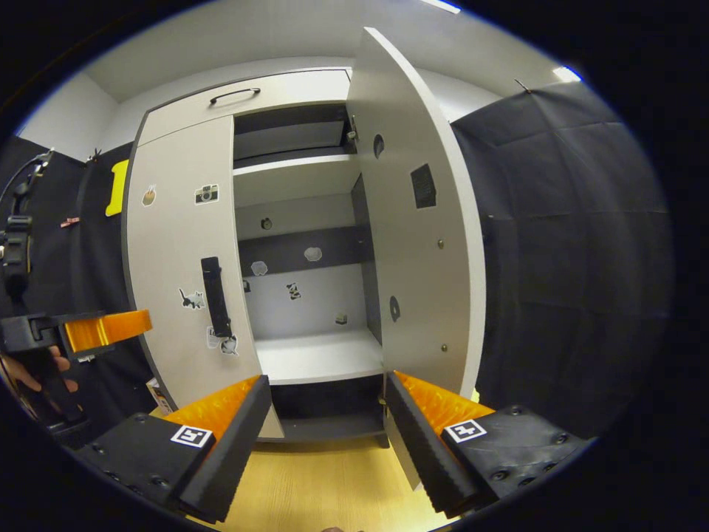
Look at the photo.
(1) Which has more distance from the camera: pixel (x=162, y=294) or pixel (x=377, y=441)?
Solution: Pixel (x=377, y=441).
(2) For my depth test, please say which of pixel (x=202, y=430) and pixel (x=136, y=230) is the farther object.
Solution: Pixel (x=136, y=230).
(3) Compared with pixel (x=486, y=359), is pixel (x=279, y=177) farther from the camera?
Solution: No.
(4) What depth does the camera see pixel (x=405, y=288) at (mm)?
Solution: 259 mm.
(5) Taking depth into account, what's the distance between pixel (x=486, y=359) and pixel (x=162, y=294) (mm)?
Solution: 1116 mm.
